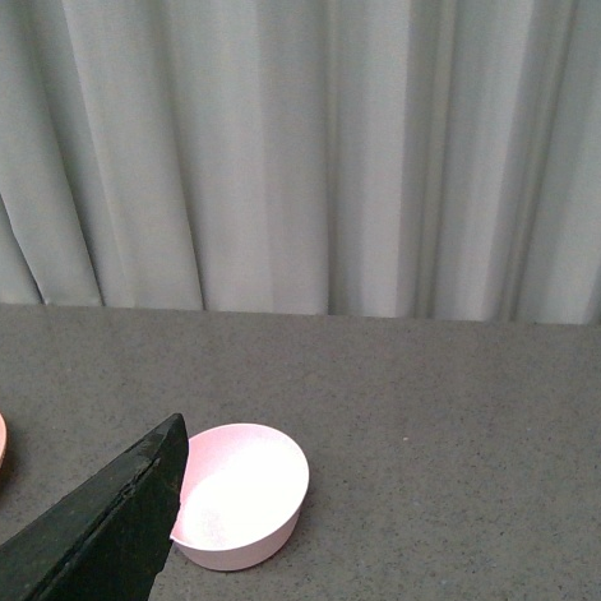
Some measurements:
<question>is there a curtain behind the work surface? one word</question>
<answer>Yes</answer>
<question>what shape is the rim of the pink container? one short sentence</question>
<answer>The rim is round.</answer>
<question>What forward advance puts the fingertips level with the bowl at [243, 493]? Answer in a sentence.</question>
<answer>That'd be 22.8 cm.</answer>
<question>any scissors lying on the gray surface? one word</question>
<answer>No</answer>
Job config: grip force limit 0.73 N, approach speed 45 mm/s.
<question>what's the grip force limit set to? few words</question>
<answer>0.73 N</answer>
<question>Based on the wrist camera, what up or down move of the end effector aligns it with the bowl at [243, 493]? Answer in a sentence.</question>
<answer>Moving 28.8 cm down aligns it.</answer>
